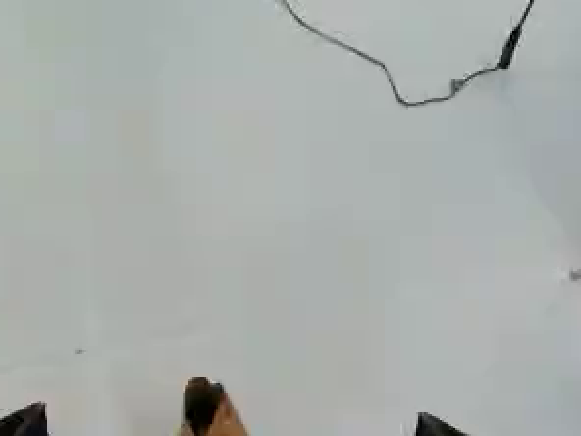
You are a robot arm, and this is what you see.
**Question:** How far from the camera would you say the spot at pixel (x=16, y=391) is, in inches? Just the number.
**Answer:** 32.9

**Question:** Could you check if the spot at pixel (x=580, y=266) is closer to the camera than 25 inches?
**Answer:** no

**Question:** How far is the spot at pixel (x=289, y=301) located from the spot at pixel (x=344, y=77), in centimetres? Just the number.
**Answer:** 79.0

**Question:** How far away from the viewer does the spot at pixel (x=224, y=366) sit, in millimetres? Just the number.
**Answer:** 931

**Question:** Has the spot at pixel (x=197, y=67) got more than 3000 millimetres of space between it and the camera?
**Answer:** no

